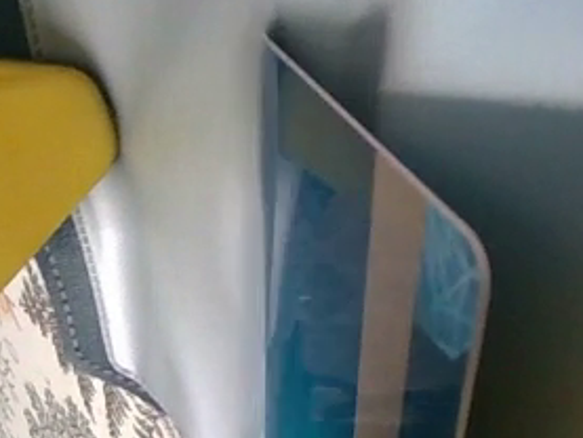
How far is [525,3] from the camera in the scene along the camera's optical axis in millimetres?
72

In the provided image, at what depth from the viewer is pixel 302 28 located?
0.091 metres

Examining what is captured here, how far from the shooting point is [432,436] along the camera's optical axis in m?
0.067

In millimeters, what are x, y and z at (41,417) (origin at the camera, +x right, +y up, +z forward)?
(-72, -58, 237)

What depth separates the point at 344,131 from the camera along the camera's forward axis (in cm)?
7.7

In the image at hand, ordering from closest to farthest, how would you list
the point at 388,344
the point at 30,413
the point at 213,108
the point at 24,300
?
the point at 388,344 → the point at 213,108 → the point at 24,300 → the point at 30,413

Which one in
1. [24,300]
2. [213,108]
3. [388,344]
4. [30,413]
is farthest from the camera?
[30,413]

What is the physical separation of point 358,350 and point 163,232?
0.063 meters

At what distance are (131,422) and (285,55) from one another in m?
0.114

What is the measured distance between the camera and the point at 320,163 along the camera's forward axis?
8.0cm

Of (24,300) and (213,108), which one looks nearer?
(213,108)

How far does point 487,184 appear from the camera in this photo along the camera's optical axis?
8.1 cm

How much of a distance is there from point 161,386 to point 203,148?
5.7 cm

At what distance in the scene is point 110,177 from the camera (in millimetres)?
137

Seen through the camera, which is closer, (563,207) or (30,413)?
(563,207)

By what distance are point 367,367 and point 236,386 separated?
5.7 centimetres

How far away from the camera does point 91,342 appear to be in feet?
0.546

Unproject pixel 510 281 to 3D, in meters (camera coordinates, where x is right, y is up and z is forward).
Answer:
(0.022, -0.006, 0.081)

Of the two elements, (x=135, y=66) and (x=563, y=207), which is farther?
(x=135, y=66)

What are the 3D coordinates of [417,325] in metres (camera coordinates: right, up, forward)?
(0.011, -0.009, 0.068)

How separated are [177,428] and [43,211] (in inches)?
2.18

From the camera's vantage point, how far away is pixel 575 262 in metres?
0.074

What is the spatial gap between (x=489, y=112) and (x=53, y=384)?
0.554 ft
